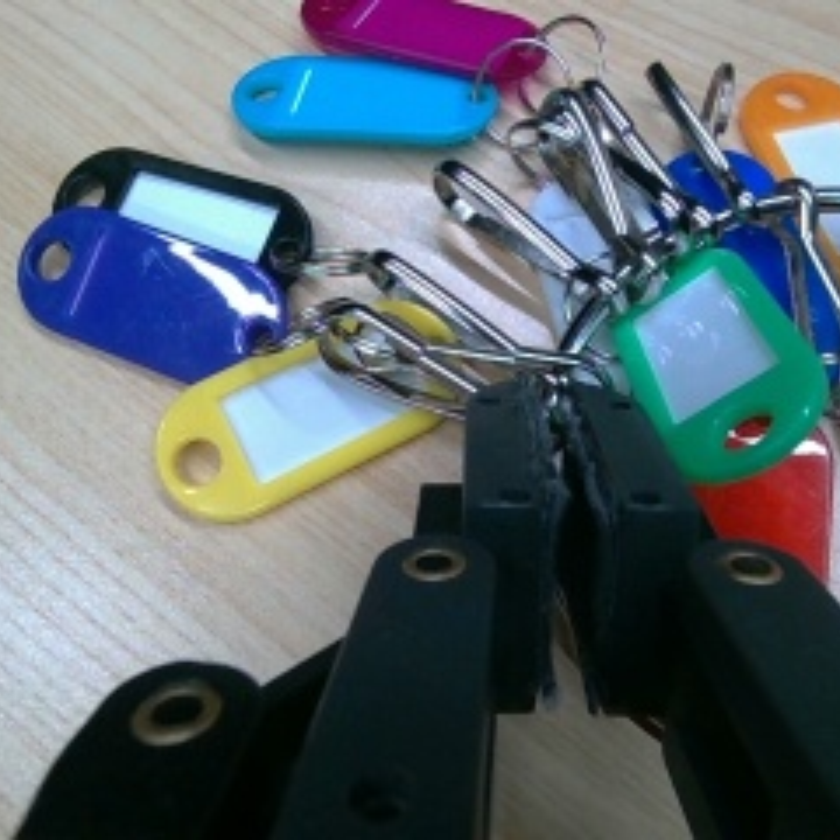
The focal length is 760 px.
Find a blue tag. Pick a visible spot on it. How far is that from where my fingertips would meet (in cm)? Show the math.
Where the fingertips would meet: at (545, 463), depth ≈ 11.2 cm
Blue tag: at (138, 292), depth ≈ 12.1 cm
Forward = object depth - fingertip depth = 12.1 - 11.2 = 0.9 cm
Right of the fingertips ≈ -6.4 cm
Down from the fingertips ≈ -2.7 cm
Straight-line distance = sqrt(forward^2 + right^2 + down^2) = sqrt(0.9^2 + (-6.4)^2 + (-2.7)^2) = 7.0 cm
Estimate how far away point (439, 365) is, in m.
0.12
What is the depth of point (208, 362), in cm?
11.8
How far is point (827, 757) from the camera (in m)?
0.05
